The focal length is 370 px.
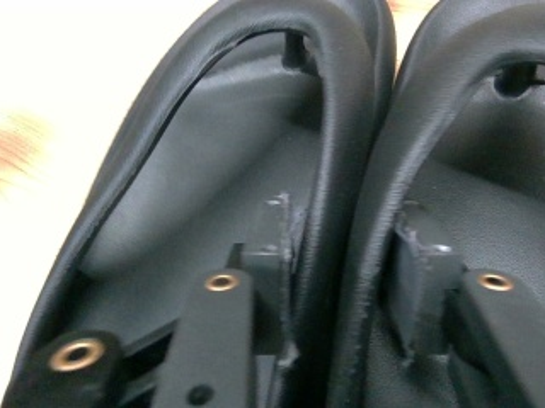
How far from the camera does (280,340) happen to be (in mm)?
82

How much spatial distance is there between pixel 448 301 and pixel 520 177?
3.18 inches

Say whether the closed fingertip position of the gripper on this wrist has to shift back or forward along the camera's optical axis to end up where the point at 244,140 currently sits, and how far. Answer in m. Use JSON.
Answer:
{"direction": "forward", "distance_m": 0.066}

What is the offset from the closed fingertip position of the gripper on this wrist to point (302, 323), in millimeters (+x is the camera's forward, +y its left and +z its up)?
(-26, 12, -21)

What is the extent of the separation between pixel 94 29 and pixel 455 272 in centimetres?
27.9

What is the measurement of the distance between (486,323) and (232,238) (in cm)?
11.2

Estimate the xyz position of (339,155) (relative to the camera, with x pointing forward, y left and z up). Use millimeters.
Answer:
(86, -16, 11)

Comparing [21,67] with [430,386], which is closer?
[430,386]

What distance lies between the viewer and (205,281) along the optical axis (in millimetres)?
76

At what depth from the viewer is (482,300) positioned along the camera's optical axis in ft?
0.21

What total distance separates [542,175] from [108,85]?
0.757 feet

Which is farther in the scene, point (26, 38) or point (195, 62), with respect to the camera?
point (26, 38)

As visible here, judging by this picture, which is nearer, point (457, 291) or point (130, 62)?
point (457, 291)

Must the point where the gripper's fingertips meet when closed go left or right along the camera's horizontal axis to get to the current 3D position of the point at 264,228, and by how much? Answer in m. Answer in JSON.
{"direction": "left", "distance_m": 0.021}

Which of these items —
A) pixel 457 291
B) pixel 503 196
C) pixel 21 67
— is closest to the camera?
pixel 457 291

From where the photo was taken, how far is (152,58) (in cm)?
22.8

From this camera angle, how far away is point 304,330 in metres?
0.09

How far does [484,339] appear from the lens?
58 millimetres

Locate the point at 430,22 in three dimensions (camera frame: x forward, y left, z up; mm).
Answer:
(165, -73, 84)

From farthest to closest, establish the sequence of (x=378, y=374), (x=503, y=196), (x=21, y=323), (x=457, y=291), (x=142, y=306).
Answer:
(x=21, y=323), (x=142, y=306), (x=503, y=196), (x=378, y=374), (x=457, y=291)

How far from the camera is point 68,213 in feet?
0.65

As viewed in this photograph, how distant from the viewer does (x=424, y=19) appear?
0.17 metres

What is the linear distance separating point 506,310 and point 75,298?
15.3 cm

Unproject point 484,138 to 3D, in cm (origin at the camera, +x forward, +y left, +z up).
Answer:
(13.5, -8.2, 2.5)

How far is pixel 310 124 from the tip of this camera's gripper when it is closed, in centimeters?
7.1

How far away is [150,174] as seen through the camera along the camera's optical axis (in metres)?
0.17

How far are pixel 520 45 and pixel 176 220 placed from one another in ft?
0.47
